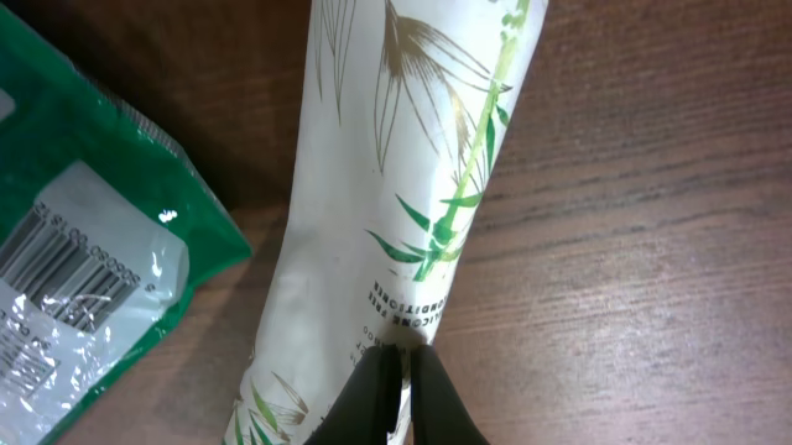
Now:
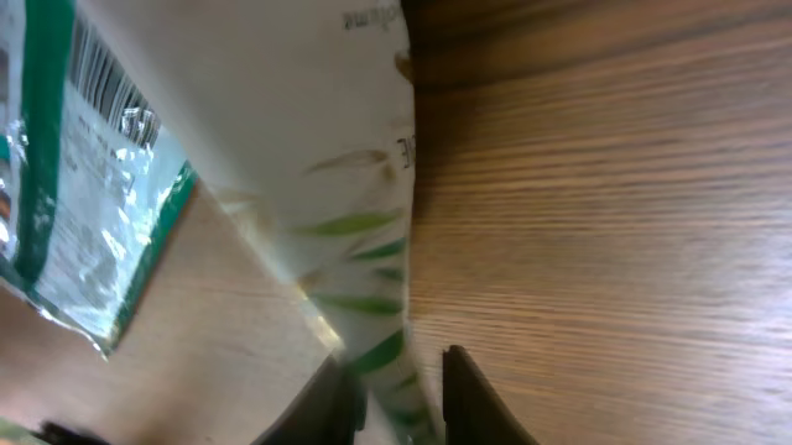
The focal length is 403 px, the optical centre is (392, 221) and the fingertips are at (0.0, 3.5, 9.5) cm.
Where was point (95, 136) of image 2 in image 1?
[13, 322]
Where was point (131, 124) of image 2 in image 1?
[78, 309]
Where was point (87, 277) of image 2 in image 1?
out of view
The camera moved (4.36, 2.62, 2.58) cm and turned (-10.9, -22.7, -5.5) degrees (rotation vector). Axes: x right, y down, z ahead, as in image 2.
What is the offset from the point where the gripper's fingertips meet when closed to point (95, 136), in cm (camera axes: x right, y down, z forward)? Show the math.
Same point in image 1: (13, 322)
Lens distortion: small
Without the rotation = (13, 322) rotated by (10.9, 22.7, 5.5) degrees = (242, 208)
Parallax in x = 242 - 95 = 147 px
Pixels from centre = 242 - 392 = -150 px
Depth = (focal length · move right - pixels from centre · move ahead) / parallax = (403 · 4.36 - (-150) · 2.58) / 147 = (1757.08 - (-387)) / 147 = 2144.08 / 147 = 14.6 cm
Right of the camera = (x - centre x) · depth / focal length = (95 - 392) · 14.6 / 403 = -10.8 cm
Down from the camera = (y - centre y) · depth / focal length = (136 - 221) · 14.6 / 403 = -3.1 cm
From the fingertips = (right, down, depth) - fingertips = (-10.8, -3.1, 14.6) - (0.0, 3.5, 9.5) = (-10.8, -6.6, 5.1) cm
Between the fingers? no
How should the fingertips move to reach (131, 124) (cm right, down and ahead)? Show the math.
Same point in image 1: (78, 309)
Lens distortion: small
Without the rotation = (78, 309) rotated by (10.9, 22.7, 5.5) degrees = (283, 204)
Parallax in x = 283 - 131 = 152 px
Pixels from centre = 283 - 392 = -109 px
Depth = (focal length · move right - pixels from centre · move ahead) / parallax = (403 · 4.36 - (-109) · 2.58) / 152 = (1757.08 - (-281.22)) / 152 = 2038.3 / 152 = 13.4 cm
Right of the camera = (x - centre x) · depth / focal length = (131 - 392) · 13.4 / 403 = -8.7 cm
Down from the camera = (y - centre y) · depth / focal length = (124 - 221) · 13.4 / 403 = -3.2 cm
From the fingertips = (right, down, depth) - fingertips = (-8.7, -3.2, 13.4) - (0.0, 3.5, 9.5) = (-8.7, -6.7, 3.9) cm
Between the fingers? no
